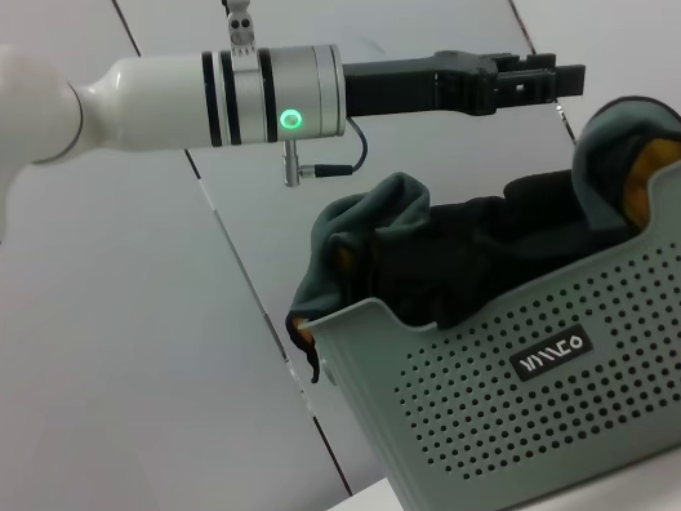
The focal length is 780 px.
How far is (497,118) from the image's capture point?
0.86 meters

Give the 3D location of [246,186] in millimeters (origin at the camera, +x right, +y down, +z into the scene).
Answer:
(-99, -73, 822)

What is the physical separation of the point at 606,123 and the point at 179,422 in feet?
1.67

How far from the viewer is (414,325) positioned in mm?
585

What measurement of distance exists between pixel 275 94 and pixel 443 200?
1.381ft

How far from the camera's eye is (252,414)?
2.693ft

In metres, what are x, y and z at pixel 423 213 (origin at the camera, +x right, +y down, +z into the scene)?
(0.072, -0.036, 0.676)

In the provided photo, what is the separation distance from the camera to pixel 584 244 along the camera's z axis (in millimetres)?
569

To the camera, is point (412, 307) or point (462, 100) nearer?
point (462, 100)

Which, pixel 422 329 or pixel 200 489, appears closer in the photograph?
pixel 422 329

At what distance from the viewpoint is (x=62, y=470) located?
0.79 meters

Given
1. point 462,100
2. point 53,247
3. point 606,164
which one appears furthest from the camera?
point 53,247

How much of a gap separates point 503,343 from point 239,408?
13.56 inches

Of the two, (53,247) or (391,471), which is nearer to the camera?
(391,471)

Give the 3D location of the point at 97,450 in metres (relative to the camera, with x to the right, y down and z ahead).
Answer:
(-0.245, 0.197, 0.799)

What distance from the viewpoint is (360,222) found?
2.179ft

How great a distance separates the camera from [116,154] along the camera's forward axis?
2.635 feet

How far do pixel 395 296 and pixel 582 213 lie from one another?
0.16 meters

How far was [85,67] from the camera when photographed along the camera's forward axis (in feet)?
2.62

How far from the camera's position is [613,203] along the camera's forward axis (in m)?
0.56

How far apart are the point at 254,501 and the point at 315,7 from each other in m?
0.52

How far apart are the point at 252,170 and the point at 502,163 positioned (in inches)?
10.78

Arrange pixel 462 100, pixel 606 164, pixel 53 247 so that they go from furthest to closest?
pixel 53 247, pixel 606 164, pixel 462 100
